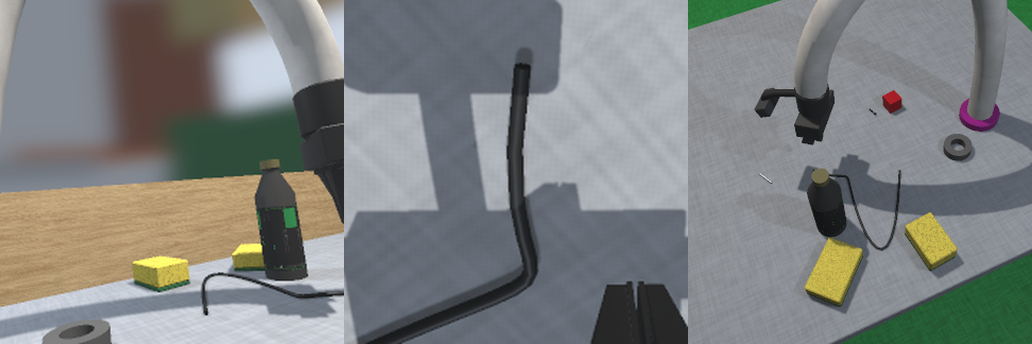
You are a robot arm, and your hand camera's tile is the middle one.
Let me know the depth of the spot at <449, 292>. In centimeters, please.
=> About 22.9 cm from the camera.
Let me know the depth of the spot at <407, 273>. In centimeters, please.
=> About 22.7 cm from the camera.
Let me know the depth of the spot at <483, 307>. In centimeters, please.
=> About 22.4 cm from the camera.
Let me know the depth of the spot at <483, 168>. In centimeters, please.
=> About 20.4 cm from the camera.
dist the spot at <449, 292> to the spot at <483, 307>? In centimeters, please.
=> roughly 1.3 cm
